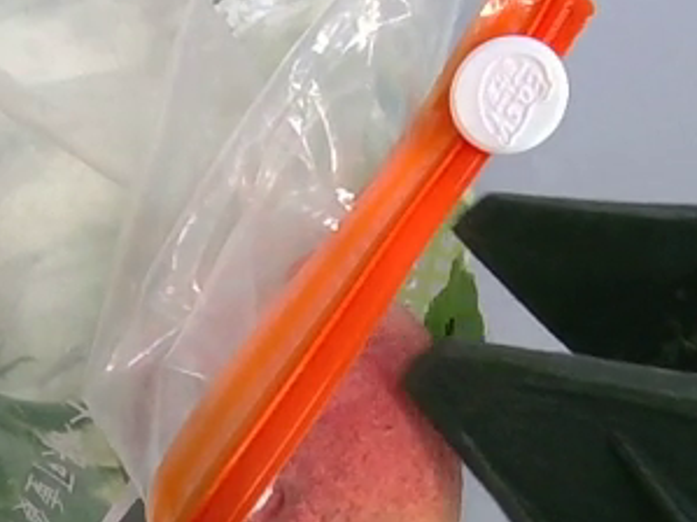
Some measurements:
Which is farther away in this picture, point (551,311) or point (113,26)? point (113,26)
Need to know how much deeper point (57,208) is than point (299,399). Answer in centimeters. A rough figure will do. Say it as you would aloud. twenty-four centimetres
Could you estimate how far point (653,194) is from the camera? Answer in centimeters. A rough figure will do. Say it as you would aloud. seventy centimetres
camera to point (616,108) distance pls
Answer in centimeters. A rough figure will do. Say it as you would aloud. seventy centimetres
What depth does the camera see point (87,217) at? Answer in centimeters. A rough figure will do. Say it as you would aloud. thirty-five centimetres
